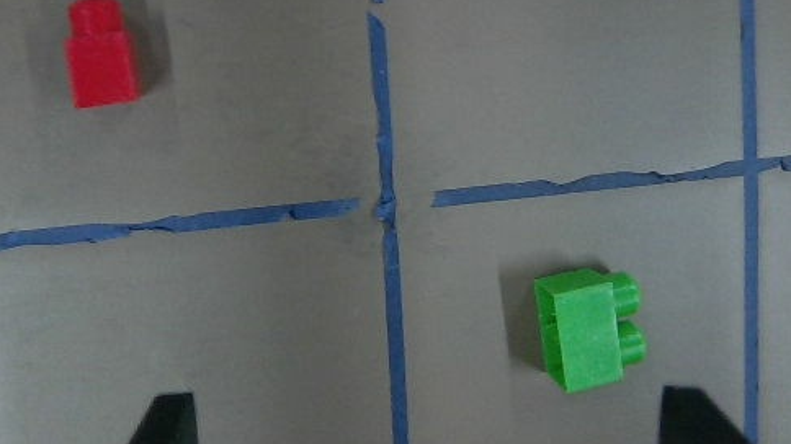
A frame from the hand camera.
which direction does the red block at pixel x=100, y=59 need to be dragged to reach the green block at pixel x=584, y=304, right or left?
Right.
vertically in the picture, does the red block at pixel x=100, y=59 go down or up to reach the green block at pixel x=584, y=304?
Down.
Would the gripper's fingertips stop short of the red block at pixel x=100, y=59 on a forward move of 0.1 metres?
Yes.
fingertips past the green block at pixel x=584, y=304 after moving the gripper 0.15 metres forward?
No.
